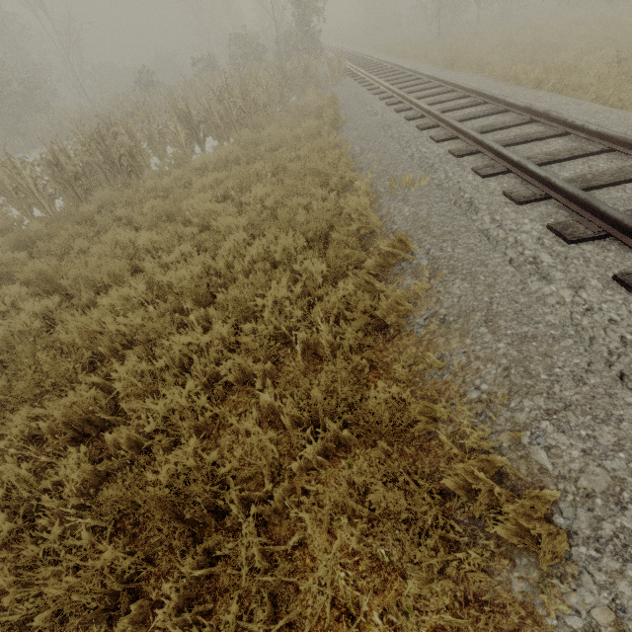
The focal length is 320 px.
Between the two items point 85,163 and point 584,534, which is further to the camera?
point 85,163

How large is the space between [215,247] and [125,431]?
3526mm

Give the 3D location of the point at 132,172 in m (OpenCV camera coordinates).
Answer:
(-5.81, -4.56, 10.02)

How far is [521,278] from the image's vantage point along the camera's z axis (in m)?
3.45

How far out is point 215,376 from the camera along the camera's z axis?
3723mm

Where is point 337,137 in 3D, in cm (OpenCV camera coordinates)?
(58, -488, 865)

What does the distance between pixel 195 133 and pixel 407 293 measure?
39.4ft

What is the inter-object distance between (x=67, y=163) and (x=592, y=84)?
14.9 m

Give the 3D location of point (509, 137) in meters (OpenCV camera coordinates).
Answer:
(3.60, -3.33, 5.90)

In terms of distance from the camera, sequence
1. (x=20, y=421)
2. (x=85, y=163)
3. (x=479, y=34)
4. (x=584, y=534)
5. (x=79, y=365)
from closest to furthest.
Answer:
(x=584, y=534) → (x=20, y=421) → (x=79, y=365) → (x=85, y=163) → (x=479, y=34)

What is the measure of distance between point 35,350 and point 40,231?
5.05 meters

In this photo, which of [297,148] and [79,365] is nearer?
[79,365]

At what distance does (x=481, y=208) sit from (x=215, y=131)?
37.5 feet

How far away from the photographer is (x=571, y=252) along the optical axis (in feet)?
11.1

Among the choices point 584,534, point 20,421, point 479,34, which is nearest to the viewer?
point 584,534

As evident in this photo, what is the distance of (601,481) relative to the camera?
6.59 feet

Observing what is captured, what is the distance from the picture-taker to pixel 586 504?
196 cm

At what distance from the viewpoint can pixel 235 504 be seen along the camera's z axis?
2664mm

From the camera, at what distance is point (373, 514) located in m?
2.44

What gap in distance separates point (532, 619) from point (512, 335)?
201cm

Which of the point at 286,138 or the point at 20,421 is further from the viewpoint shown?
the point at 286,138

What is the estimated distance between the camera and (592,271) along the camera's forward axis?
3.13 metres

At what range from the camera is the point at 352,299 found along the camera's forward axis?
3.95m
